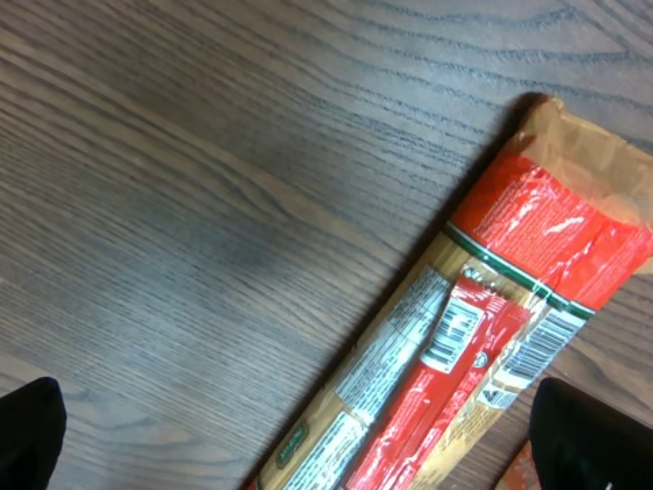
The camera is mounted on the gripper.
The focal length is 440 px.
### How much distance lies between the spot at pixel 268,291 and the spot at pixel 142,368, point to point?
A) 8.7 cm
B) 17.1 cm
A) 8.7 cm

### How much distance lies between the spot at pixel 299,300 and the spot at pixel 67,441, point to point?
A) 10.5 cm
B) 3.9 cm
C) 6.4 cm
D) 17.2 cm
D) 17.2 cm

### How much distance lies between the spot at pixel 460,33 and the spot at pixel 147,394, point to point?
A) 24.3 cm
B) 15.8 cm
A) 24.3 cm

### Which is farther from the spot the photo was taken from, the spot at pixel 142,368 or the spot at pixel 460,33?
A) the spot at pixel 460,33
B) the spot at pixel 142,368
B) the spot at pixel 142,368

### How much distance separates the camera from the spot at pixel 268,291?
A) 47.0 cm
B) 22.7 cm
B) 22.7 cm

